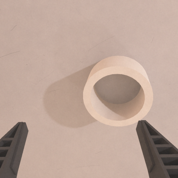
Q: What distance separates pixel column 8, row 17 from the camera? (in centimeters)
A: 27.3 cm or so.
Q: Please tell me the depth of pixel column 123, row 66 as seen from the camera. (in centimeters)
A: The camera is 23.1 cm from pixel column 123, row 66.
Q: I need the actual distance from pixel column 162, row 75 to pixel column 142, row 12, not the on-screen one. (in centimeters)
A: Roughly 9.8 cm.
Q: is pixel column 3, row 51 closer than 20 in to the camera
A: yep
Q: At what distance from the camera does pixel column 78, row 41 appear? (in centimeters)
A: Looks like 27.3 cm.
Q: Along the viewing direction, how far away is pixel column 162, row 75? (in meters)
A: About 0.278 m from the camera.
